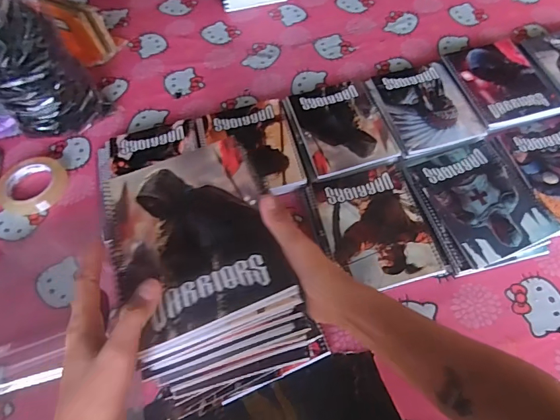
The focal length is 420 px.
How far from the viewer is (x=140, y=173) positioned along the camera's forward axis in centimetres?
48.5

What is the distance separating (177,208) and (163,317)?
115 millimetres

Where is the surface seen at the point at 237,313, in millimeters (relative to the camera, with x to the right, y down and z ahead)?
(-36, 93, 393)

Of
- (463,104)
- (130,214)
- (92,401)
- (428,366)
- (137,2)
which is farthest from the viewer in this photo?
(137,2)

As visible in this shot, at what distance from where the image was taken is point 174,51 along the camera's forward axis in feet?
3.178

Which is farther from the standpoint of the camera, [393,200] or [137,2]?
[137,2]

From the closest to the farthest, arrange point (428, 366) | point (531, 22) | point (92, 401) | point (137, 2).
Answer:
point (92, 401) → point (428, 366) → point (531, 22) → point (137, 2)

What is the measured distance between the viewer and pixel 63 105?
805mm

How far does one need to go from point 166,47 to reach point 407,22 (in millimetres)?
550

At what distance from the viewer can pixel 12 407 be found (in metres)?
0.601

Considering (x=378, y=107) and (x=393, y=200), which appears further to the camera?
(x=378, y=107)

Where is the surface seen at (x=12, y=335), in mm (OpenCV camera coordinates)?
(-375, 178, 664)

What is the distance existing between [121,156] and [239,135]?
0.206m

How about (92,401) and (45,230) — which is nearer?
(92,401)

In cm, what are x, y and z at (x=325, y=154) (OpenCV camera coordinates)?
(8.2, -9.6, 71.8)

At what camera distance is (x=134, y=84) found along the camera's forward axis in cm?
92.3

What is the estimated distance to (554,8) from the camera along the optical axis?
89.2cm

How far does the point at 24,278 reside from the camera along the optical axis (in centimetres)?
71.4

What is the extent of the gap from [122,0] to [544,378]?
3.913 ft

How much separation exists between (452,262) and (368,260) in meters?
0.122

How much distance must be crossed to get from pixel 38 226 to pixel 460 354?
2.279 ft

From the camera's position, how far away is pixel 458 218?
0.614m

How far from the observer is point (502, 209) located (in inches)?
24.00
